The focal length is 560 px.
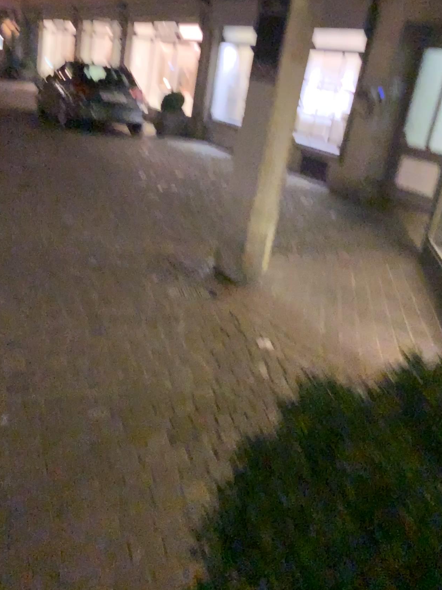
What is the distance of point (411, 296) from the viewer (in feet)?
14.1

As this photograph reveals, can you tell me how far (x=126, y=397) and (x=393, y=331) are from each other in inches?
73.5

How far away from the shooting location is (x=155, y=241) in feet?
15.3

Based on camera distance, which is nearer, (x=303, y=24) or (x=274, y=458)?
(x=274, y=458)

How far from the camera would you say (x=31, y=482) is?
1.89 m

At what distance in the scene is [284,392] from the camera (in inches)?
104

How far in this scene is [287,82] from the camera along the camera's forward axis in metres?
3.52

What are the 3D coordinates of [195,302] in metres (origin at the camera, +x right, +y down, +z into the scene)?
(-0.16, 0.04, 3.54)

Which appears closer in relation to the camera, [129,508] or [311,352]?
[129,508]

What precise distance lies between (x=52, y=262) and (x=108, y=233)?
891 mm

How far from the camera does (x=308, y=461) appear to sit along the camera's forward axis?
0.84m

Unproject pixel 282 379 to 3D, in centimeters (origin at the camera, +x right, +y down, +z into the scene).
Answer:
(30, 41, 279)

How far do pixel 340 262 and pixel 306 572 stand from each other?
14.2ft

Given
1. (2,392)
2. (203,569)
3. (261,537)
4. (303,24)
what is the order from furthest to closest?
1. (303,24)
2. (2,392)
3. (203,569)
4. (261,537)

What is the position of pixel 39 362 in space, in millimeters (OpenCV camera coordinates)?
(-835, 312, 2605)

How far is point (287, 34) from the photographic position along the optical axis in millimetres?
3453

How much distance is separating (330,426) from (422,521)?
27 cm

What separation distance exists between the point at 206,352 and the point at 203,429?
26.7 inches

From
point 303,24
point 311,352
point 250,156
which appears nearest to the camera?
point 311,352

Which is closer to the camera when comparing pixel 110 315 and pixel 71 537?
pixel 71 537

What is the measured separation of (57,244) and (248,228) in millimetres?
1482

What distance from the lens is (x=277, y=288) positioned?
3.98 meters

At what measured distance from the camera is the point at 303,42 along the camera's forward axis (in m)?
3.45
